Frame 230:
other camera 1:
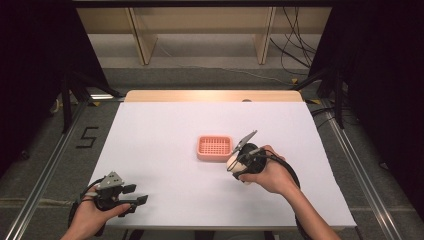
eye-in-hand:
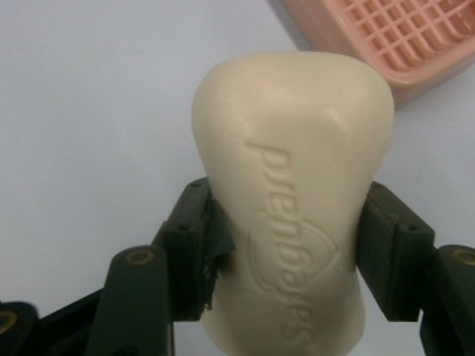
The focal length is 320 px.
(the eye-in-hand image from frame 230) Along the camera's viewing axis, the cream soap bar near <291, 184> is 0.077m out.
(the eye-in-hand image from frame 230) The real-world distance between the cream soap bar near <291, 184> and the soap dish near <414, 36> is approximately 0.125m.
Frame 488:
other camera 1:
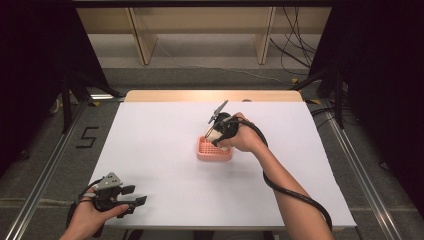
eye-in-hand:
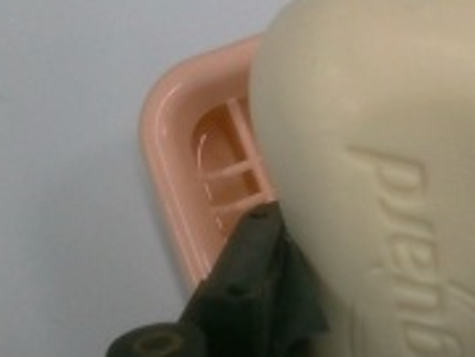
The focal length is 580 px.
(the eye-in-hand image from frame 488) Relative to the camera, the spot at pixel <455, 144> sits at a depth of 0.071m.
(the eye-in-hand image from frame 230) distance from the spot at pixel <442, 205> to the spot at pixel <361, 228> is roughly 0.112m
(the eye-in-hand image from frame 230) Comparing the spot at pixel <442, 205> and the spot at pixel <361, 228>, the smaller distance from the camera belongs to the spot at pixel <361, 228>.
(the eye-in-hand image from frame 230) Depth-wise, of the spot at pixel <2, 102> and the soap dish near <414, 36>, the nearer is the soap dish near <414, 36>.
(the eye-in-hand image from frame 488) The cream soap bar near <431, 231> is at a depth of 0.074m.
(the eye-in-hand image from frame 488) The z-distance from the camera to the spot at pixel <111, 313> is 0.172m.
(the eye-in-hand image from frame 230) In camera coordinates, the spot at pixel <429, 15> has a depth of 0.156m.
